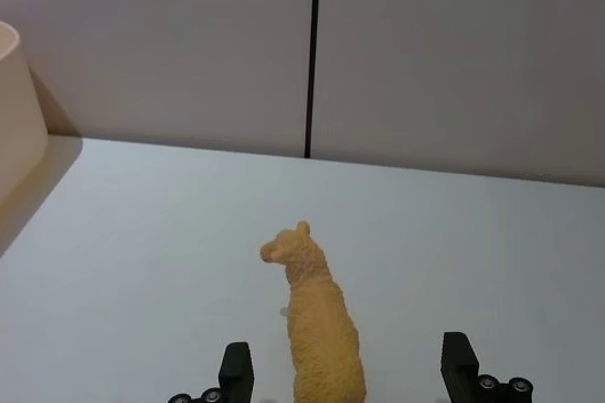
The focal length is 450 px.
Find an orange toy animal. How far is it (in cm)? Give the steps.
Pixel: (320, 329)
Endpoints: (290, 338), (354, 325)
Span in pixels = sqrt((354 - 290)^2 + (338 - 325)^2) = 65 px
True span ≈ 2.6 cm
Distance from the camera = focal length * true span / span in pixels = 450 * 2.6 / 65 = 18.0 cm
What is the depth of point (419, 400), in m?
0.21
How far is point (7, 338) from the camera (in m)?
0.22
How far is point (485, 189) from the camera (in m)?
0.34
